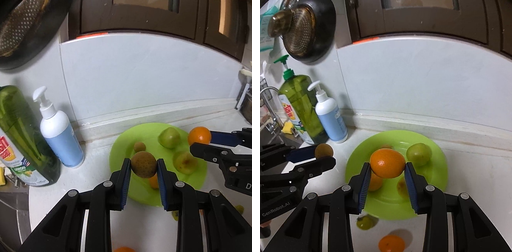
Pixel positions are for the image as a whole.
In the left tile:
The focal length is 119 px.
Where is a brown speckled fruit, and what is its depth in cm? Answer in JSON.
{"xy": [143, 164], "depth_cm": 10.7}
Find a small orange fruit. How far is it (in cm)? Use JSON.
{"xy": [153, 181], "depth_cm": 20.0}
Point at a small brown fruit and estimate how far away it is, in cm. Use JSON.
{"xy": [139, 145], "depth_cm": 26.2}
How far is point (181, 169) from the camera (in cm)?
21.7
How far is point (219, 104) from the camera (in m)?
0.422
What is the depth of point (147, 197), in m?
0.189
